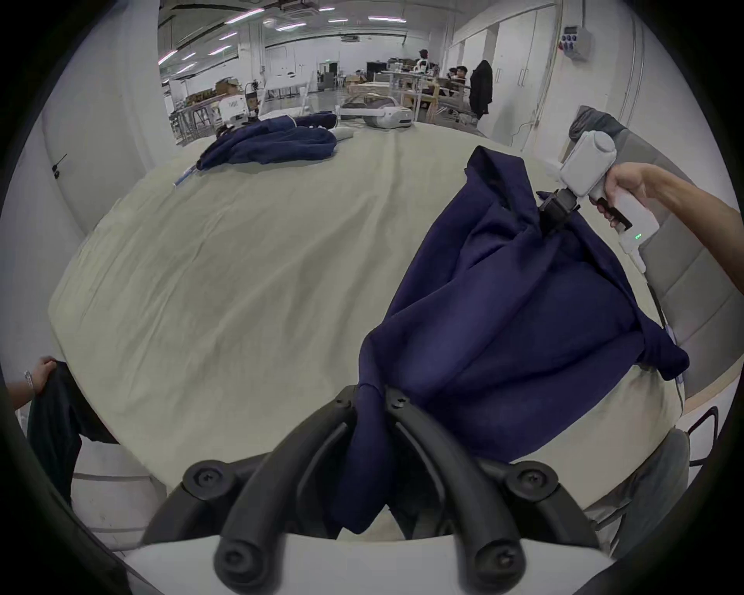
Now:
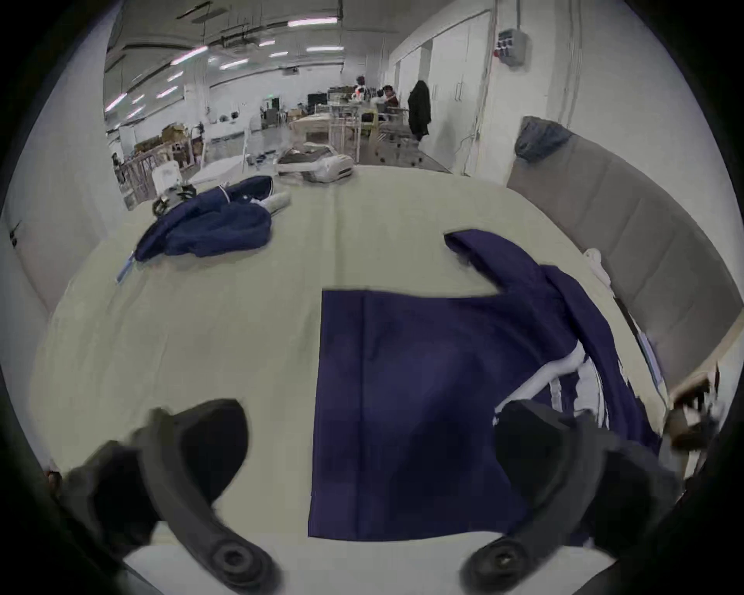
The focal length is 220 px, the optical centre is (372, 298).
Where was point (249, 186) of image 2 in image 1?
[315, 119]
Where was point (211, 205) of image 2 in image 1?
[279, 127]
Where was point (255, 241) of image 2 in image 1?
[321, 152]
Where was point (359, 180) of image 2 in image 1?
[417, 131]
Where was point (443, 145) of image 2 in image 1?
[501, 126]
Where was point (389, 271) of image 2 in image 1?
[440, 189]
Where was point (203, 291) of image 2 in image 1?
[265, 184]
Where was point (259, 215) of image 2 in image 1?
[326, 136]
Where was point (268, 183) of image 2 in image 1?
[333, 119]
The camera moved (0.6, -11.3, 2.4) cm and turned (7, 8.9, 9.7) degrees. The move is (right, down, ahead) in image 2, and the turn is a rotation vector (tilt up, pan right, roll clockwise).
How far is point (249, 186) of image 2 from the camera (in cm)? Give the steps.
Same point in image 1: (315, 119)
Lens distortion: too large to triangulate
Depth ≈ 47.6 cm
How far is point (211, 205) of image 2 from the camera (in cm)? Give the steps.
Same point in image 1: (279, 127)
Lens distortion: too large to triangulate
Depth ≈ 38.3 cm
